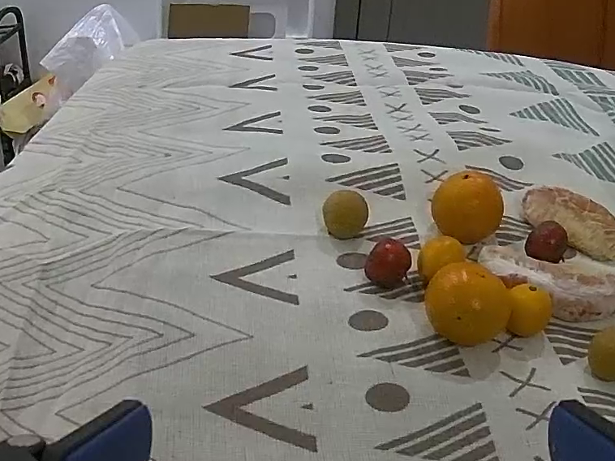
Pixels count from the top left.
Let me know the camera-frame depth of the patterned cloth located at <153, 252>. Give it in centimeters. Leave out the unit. 30.5
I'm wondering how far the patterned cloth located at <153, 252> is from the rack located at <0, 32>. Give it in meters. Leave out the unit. 1.738
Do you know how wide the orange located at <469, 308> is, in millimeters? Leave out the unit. 39
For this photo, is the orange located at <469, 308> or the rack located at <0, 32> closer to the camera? orange
